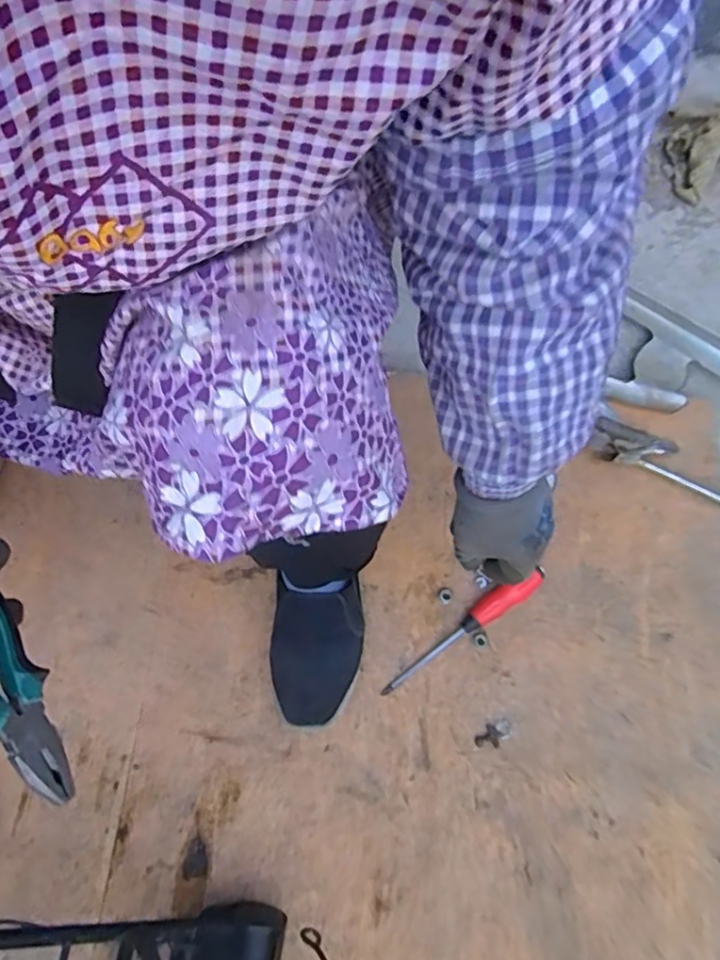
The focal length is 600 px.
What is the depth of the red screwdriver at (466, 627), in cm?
68.4
